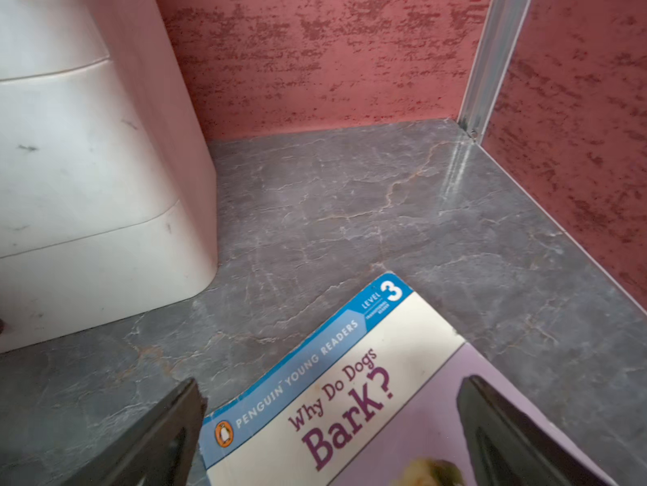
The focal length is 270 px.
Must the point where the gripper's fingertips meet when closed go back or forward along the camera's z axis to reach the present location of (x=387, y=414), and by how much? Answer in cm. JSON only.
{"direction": "forward", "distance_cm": 5.2}

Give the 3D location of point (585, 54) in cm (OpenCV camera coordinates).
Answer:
(26.9, -17.9, 27.0)

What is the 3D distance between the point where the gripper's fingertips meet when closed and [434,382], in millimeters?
86

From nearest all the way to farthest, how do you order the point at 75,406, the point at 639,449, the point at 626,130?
the point at 639,449, the point at 75,406, the point at 626,130

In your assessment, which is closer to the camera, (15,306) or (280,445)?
(280,445)

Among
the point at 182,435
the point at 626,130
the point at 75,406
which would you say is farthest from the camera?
the point at 626,130

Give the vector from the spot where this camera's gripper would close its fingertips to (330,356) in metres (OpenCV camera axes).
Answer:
(0.003, 0.017, 0.074)

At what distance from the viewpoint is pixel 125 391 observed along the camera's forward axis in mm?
178

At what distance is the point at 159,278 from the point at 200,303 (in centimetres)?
3.6

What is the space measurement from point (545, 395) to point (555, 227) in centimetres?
15.8

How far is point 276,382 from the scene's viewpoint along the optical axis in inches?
6.59

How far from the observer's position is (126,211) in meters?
0.157

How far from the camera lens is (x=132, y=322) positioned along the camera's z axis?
0.210 m

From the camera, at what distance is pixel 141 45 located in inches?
6.79

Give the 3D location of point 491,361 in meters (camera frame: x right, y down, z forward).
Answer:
(0.110, 0.072, 0.177)

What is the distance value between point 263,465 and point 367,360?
0.074m

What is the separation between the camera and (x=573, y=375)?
0.169 meters

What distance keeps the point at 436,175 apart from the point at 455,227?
0.083 m

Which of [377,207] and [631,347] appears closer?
[631,347]

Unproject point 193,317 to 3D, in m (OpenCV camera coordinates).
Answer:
(-0.099, 0.053, 0.210)

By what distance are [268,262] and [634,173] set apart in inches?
13.37

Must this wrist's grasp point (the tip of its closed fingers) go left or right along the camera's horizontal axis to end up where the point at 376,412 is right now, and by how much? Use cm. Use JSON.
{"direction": "right", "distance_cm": 2.7}

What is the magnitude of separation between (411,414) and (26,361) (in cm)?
25.9

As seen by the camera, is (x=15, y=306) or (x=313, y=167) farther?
(x=313, y=167)

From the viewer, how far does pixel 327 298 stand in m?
0.215

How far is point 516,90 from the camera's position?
1.189 feet

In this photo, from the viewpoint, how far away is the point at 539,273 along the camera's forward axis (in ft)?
0.721
